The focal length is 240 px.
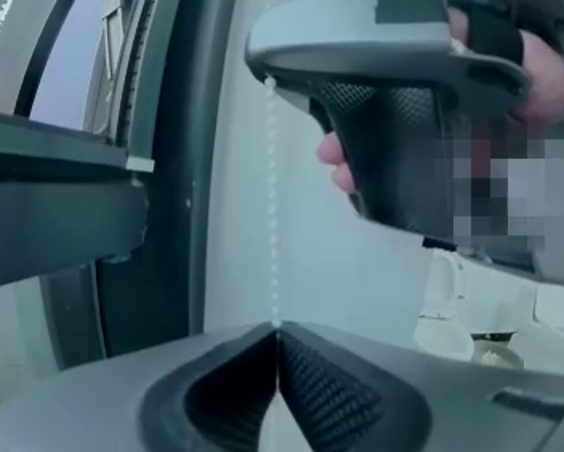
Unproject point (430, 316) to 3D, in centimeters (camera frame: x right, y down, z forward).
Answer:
(95.9, 59.9, 140.5)

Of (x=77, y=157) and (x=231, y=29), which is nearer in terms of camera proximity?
(x=77, y=157)

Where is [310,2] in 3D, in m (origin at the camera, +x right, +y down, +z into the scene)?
(0.014, -0.099, 0.082)

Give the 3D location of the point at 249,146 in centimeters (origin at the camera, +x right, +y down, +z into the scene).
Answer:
(-3.3, -8.0, 23.3)

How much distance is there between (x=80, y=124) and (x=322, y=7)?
11.90 inches

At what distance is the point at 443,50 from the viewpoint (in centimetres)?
6.8

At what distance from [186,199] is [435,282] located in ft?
5.357

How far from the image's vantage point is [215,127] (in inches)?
9.03

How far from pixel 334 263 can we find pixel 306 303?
0.052 m

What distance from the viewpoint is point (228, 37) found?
215mm

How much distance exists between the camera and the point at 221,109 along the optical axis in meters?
0.230

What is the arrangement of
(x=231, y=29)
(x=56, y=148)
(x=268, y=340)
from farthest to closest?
(x=231, y=29) > (x=56, y=148) > (x=268, y=340)

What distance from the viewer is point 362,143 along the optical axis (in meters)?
0.113

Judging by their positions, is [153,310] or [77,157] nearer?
[77,157]

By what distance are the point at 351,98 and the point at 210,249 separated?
0.204 m

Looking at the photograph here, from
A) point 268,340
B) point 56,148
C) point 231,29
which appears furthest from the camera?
point 231,29

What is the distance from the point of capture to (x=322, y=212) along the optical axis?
0.754 feet

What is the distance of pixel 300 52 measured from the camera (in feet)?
0.288

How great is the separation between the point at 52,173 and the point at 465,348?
1699mm

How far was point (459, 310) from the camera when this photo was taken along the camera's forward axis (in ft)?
4.414

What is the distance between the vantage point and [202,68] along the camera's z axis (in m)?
0.194

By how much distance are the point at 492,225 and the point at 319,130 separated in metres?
0.167

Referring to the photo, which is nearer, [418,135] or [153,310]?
[418,135]
